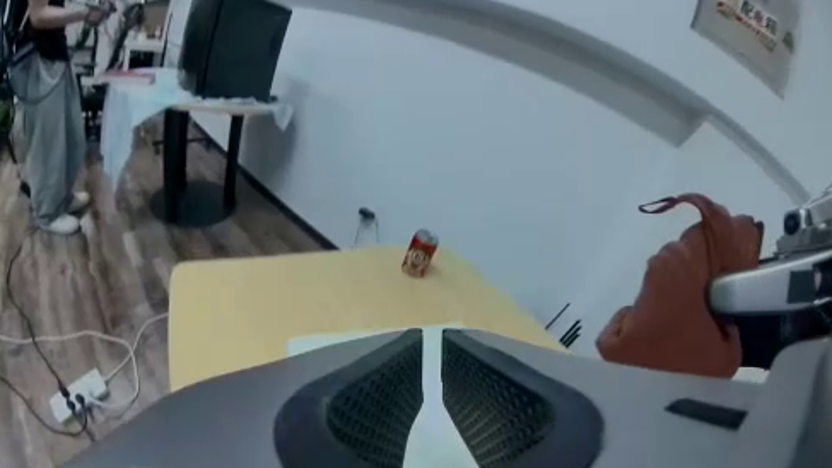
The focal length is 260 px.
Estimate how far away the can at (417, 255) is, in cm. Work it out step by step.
Physical span ~ 9.2 cm
Opposite edges: (409, 273), (429, 233)
Span in the image = sqrt((429 - 409)**2 + (273 - 233)**2) = 45 px
Depth = focal length * physical span / span in the image = 260 * 9.2 / 45 = 53.2 cm
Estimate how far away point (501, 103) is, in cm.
100.8
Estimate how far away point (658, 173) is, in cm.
79.4
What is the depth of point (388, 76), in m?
1.198
